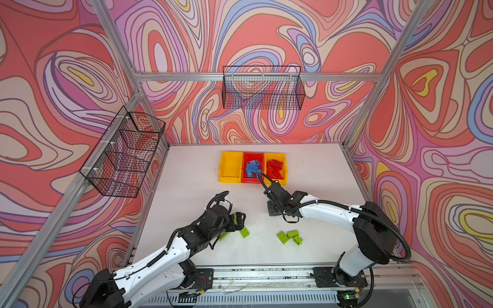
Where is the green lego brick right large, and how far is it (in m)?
(282, 236), 0.844 m
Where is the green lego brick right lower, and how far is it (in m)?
(297, 239), 0.822 m
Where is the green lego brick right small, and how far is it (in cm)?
(290, 234), 84.7 cm
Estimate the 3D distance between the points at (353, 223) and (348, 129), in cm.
93.3
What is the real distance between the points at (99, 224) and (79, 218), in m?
0.095
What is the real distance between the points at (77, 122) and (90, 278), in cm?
54.2
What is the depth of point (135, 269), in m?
0.456
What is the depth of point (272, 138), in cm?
127.0
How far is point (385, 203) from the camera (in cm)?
93.3
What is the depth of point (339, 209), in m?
0.518
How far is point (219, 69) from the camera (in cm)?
92.8
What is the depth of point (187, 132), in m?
1.220
